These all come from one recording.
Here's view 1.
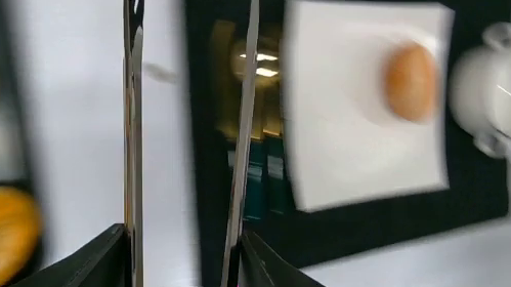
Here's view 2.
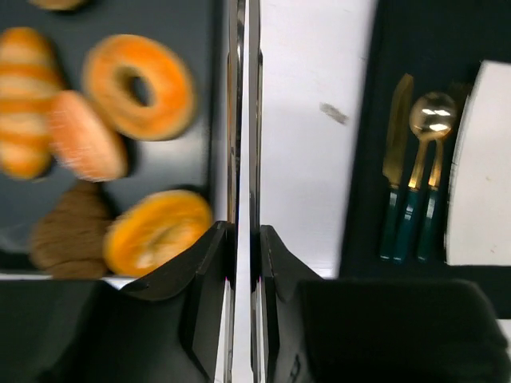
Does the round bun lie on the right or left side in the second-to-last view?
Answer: Right.
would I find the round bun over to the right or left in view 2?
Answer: Left.
